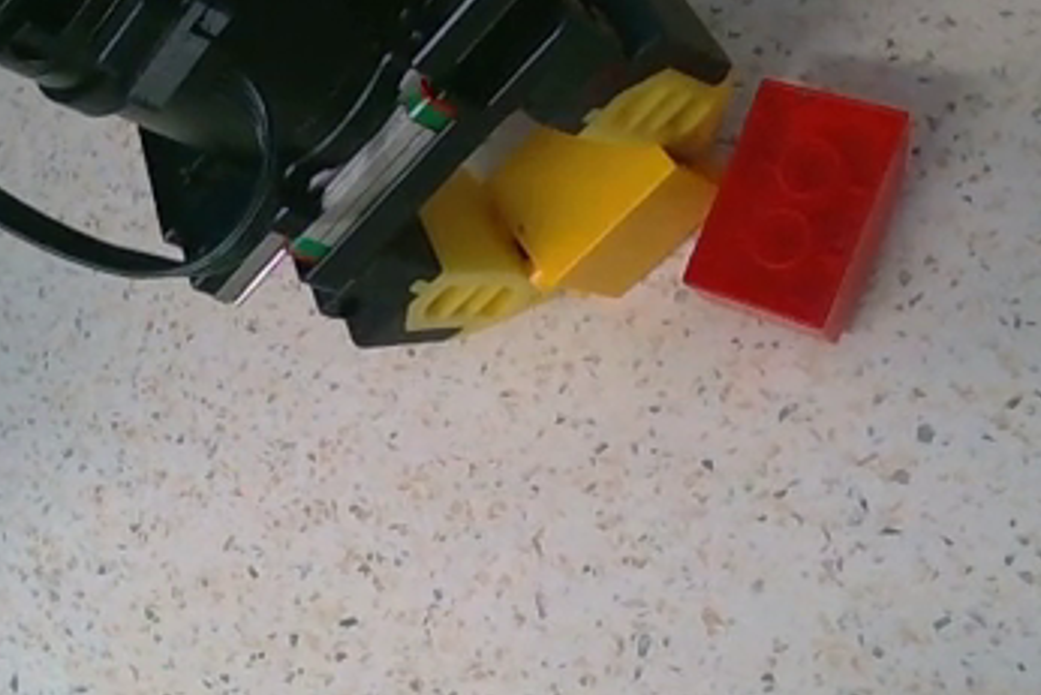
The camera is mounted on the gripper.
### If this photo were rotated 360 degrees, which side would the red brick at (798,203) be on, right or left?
Right

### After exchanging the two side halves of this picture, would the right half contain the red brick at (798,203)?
No

